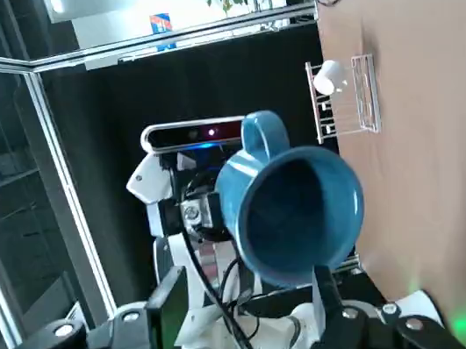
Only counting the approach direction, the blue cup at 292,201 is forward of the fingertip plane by 7 centimetres.
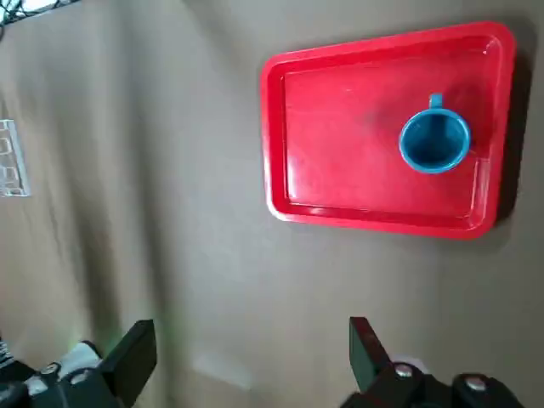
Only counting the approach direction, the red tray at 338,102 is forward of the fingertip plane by 37 centimetres.
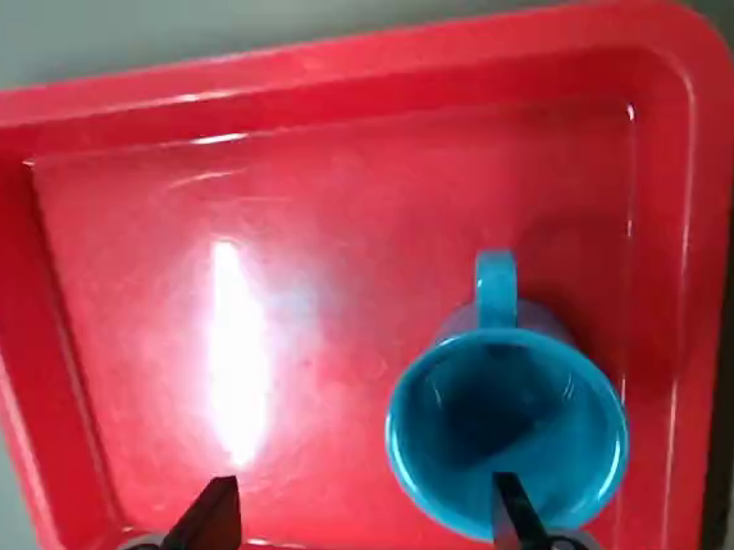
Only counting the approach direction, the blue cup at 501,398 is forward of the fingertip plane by 7 centimetres.
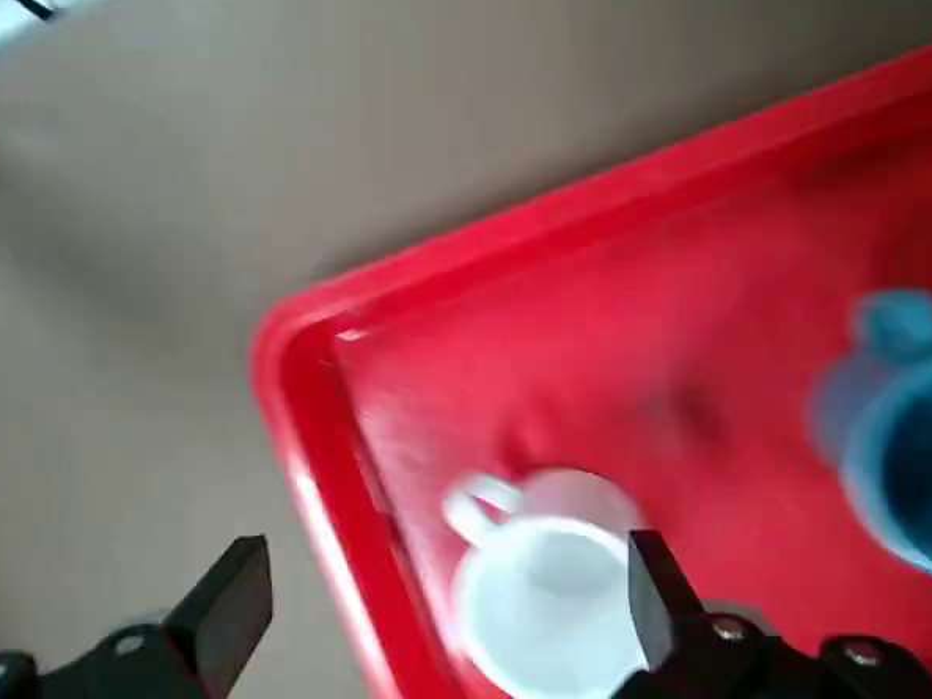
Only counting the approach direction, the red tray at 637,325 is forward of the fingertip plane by 12 centimetres.
